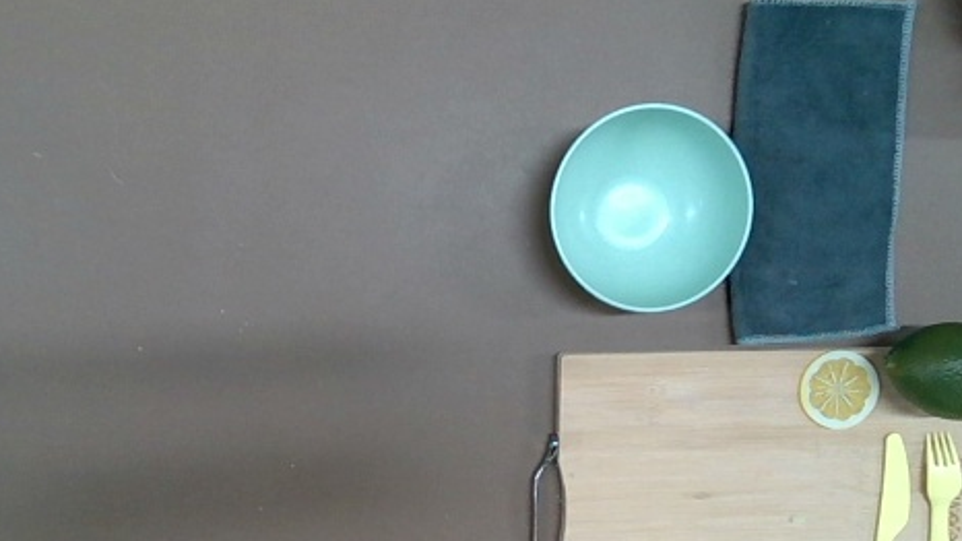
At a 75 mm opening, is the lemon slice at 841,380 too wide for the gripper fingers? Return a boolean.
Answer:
false
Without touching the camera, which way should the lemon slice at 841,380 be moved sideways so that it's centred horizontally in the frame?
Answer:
left
